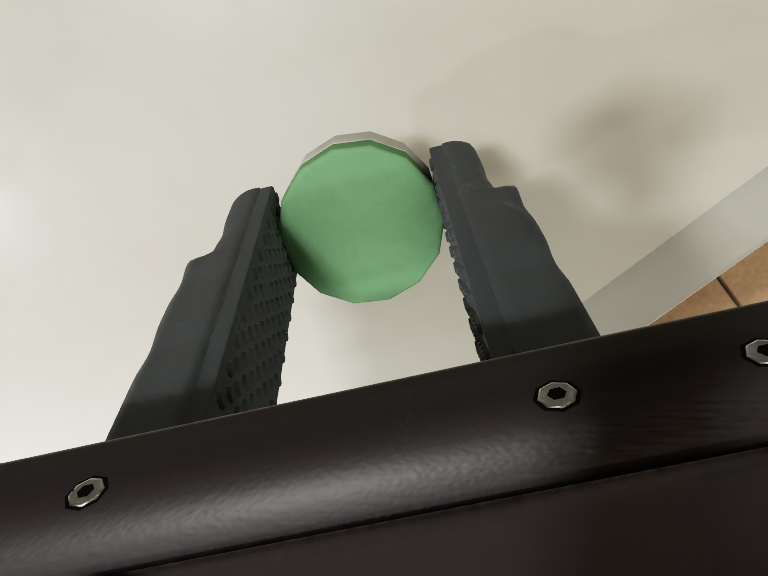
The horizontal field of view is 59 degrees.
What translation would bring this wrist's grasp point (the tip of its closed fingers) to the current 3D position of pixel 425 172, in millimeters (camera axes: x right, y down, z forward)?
(17, -7, -13)

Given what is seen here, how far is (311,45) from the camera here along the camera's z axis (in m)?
0.22

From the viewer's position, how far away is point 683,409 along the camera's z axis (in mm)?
63

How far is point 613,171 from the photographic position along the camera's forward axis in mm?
238

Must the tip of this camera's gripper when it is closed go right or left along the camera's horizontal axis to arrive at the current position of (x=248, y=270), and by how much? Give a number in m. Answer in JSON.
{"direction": "left", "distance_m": 0.021}

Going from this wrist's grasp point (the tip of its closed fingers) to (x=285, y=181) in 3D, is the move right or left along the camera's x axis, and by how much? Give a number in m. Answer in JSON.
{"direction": "left", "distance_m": 0.028}

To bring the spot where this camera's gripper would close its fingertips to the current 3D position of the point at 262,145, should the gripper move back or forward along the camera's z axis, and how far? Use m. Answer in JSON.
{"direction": "forward", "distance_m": 0.049}

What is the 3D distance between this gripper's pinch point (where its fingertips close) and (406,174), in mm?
22

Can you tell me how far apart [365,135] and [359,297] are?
4.2 centimetres

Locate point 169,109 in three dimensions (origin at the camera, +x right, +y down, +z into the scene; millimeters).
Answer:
(-71, -59, 228)

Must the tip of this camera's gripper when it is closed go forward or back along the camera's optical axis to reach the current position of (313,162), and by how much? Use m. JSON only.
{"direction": "back", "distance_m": 0.019}

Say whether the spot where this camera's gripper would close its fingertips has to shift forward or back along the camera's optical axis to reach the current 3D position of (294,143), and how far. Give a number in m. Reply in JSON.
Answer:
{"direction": "forward", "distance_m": 0.049}

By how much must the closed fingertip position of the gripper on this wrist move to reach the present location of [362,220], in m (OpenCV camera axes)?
(0.001, 0.005, -0.014)

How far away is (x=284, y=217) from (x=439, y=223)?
3.9 centimetres

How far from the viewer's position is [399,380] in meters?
0.08

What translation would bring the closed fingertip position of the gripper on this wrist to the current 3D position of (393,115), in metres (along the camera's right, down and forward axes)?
(0.009, -0.036, 0.045)

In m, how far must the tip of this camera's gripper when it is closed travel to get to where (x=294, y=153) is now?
0.06

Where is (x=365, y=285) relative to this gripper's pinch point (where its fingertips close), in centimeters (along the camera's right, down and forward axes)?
(0.1, 2.1, -0.7)

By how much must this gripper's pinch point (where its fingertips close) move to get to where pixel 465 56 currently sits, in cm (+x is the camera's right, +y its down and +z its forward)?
(3.3, -5.3, 3.8)

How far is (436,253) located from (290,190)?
1.57 inches
